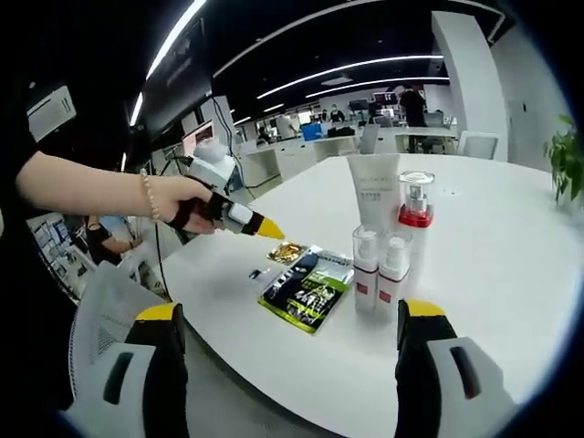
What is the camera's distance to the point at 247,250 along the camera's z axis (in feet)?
1.467

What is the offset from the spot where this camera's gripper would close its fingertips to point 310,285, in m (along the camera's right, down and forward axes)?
(0.022, 0.050, 0.166)

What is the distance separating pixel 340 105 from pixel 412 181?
5.909m

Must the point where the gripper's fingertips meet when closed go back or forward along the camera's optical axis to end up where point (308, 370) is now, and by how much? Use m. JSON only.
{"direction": "forward", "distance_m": 0.042}

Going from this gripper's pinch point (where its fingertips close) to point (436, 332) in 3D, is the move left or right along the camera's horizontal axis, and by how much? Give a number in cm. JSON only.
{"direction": "right", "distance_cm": 5.4}

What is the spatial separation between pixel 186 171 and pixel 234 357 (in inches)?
11.23

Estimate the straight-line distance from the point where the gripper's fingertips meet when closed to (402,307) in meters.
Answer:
0.067

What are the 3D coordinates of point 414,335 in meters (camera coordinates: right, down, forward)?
(0.056, 0.052, 0.061)

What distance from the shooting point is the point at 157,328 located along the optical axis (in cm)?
6.6

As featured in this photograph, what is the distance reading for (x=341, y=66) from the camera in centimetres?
357.1

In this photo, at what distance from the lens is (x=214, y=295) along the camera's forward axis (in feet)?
1.072

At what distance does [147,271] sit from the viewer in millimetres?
1261

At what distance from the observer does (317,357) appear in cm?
18.4

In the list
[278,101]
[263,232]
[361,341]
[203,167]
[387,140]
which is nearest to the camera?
[361,341]

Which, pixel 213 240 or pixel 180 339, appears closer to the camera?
pixel 180 339

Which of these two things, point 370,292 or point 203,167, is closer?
point 370,292

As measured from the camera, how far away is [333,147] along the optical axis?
9.333ft

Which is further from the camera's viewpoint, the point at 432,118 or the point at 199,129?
the point at 432,118

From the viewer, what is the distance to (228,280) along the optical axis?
35.9 centimetres

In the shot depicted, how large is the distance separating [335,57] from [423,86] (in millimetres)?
2815

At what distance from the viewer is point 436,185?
0.484m

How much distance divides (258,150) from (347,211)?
3223mm

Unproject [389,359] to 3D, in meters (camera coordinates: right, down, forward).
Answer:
(0.111, 0.157, 0.152)

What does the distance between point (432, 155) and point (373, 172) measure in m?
0.962

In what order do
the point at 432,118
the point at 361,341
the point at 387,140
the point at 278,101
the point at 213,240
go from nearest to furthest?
the point at 361,341 → the point at 213,240 → the point at 387,140 → the point at 432,118 → the point at 278,101

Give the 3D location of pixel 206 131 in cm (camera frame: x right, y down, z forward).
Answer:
(-33.8, -35.6, 67.7)

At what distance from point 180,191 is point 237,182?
3.823 metres
